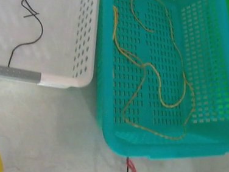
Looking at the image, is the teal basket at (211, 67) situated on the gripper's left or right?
Right.

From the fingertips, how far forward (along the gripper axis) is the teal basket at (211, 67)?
About 34.1 cm.

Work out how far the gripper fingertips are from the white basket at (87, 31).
About 27.4 cm.

